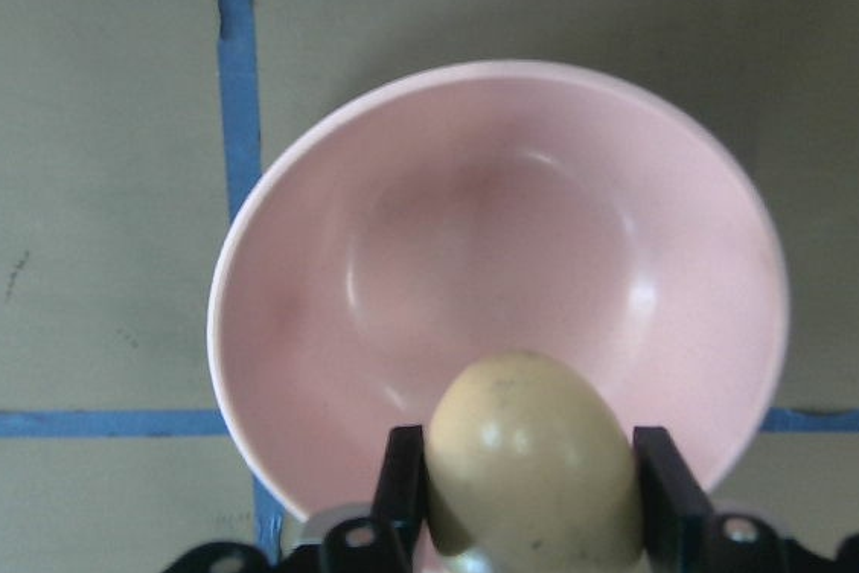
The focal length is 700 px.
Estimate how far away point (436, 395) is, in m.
0.220
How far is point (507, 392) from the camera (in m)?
0.144
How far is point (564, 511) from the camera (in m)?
0.132
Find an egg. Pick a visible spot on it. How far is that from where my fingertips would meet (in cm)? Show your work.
Where the fingertips would meet: at (526, 467), depth ≈ 16.0 cm
Egg: at (533, 494), depth ≈ 13.2 cm
Forward = object depth - fingertip depth = 13.2 - 16.0 = -2.8 cm
Right of the fingertips ≈ -0.1 cm
Down from the fingertips ≈ -0.5 cm
Distance = √(forward² + right² + down²) = √((-2.8)² + (-0.1)² + (-0.5)²) = 2.8 cm
